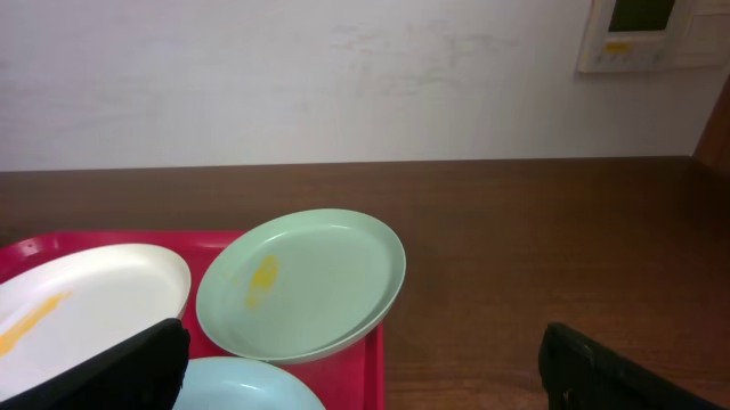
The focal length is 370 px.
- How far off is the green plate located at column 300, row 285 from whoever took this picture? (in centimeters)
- Relative to the camera, the green plate located at column 300, row 285 sits at a depth of 34.8 centimeters.
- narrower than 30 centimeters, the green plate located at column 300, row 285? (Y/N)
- Y.
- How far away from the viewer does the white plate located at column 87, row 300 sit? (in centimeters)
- The white plate located at column 87, row 300 appears at a camera distance of 34.6 centimeters.
